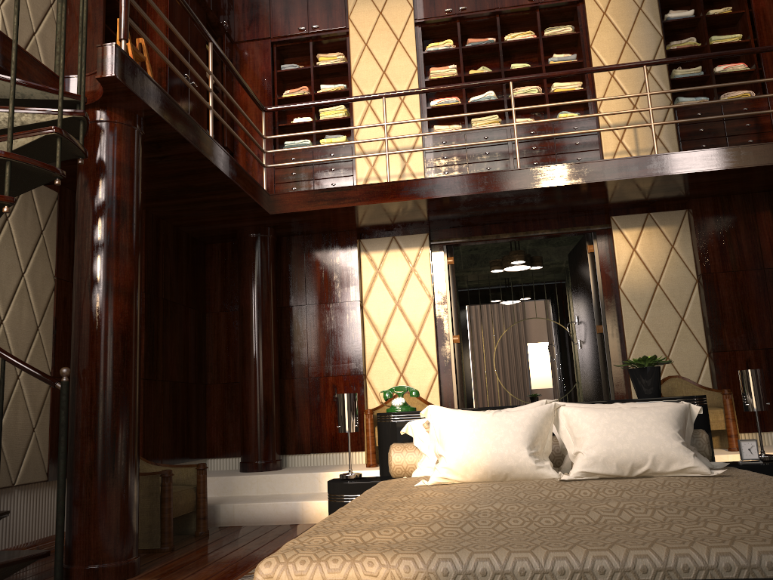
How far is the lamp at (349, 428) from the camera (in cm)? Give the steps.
Edge pixels: (347, 393), (350, 479)
Real size ~ 40.6 cm
Apparent size = sqrt((350 - 347)**2 + (479 - 393)**2) = 86 px
Focal length ~ 670 px
Distance = focal length * real size / apparent size = 670 * 40.6 / 86 = 316.3 cm
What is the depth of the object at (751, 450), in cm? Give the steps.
Edge pixels: (750, 439), (750, 464)
Real size ~ 10.5 cm
Apparent size = 464 - 439 = 25 px
Distance = focal length * real size / apparent size = 670 * 10.5 / 25 = 281.4 cm
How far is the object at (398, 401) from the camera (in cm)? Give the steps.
Edge pixels: (382, 395), (419, 395)
Real size ~ 18.6 cm
Apparent size = 419 - 382 = 37 px
Distance = focal length * real size / apparent size = 670 * 18.6 / 37 = 336.8 cm
